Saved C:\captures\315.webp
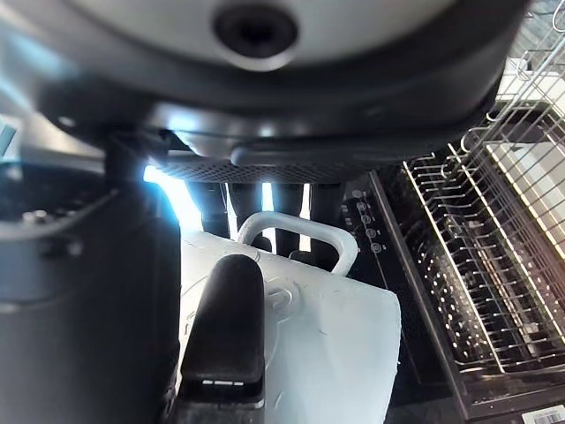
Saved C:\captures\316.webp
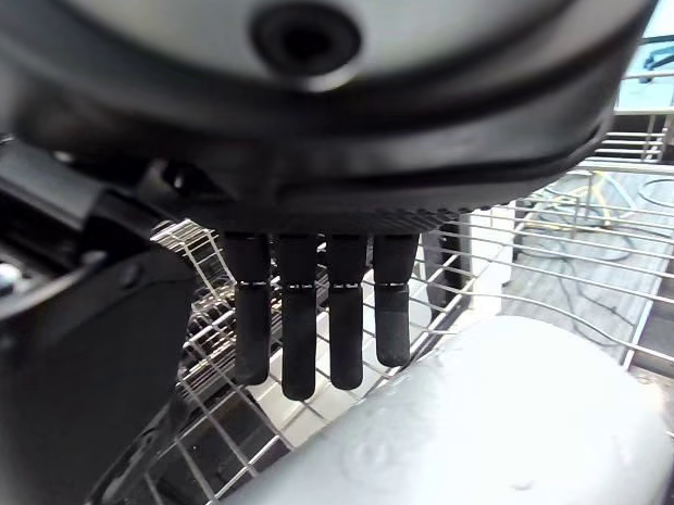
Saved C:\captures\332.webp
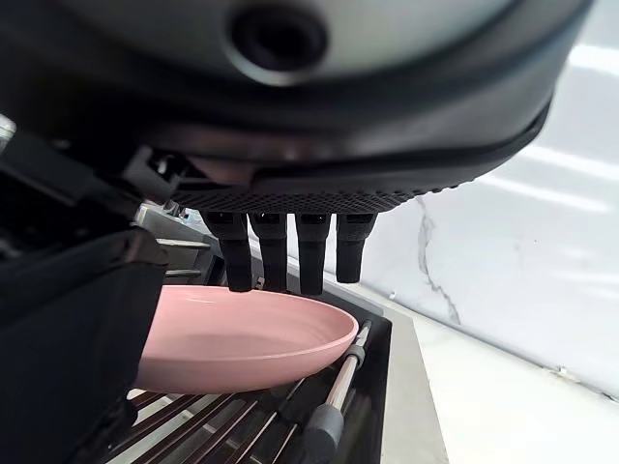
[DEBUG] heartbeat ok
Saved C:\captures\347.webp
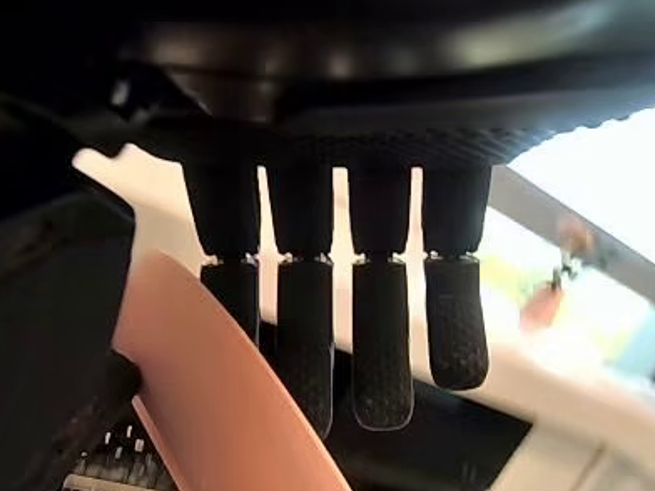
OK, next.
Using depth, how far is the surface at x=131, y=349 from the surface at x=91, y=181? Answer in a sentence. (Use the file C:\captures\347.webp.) My estimate is 4.8 centimetres.
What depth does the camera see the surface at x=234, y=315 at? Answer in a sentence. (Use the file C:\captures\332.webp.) It's roughly 27.8 centimetres from the lens.
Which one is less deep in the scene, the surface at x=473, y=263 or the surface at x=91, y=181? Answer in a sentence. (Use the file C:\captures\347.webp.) The surface at x=91, y=181 is closer.
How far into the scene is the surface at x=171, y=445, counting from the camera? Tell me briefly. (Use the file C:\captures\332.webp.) Around 14.0 centimetres.
